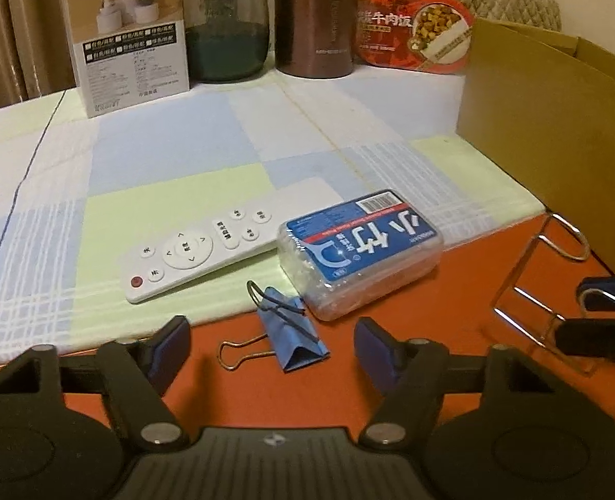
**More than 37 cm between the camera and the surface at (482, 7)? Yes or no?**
Yes.

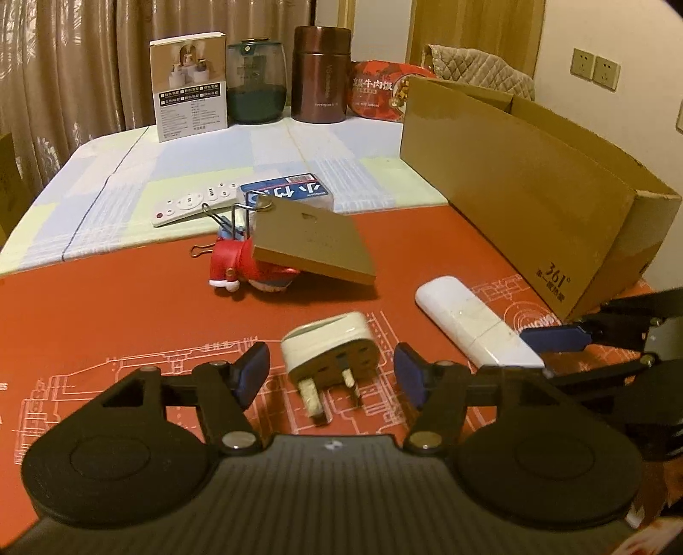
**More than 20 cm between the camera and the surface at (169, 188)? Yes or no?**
Yes.

